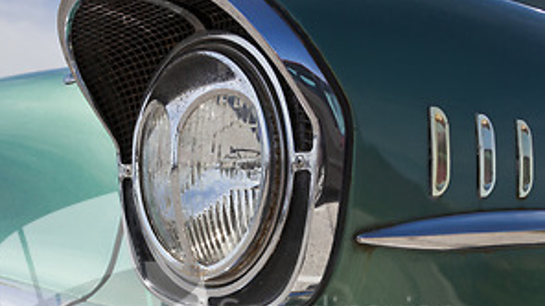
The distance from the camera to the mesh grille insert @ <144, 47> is nine hundred ninety millimetres.
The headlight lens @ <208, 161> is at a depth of nine hundred thirty-five millimetres.
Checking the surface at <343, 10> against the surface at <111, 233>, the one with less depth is the surface at <343, 10>.
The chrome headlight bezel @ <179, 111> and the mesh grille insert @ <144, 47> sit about seventy-five millimetres from each other.
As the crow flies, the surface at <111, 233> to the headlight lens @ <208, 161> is one hundred ninety-nine millimetres.
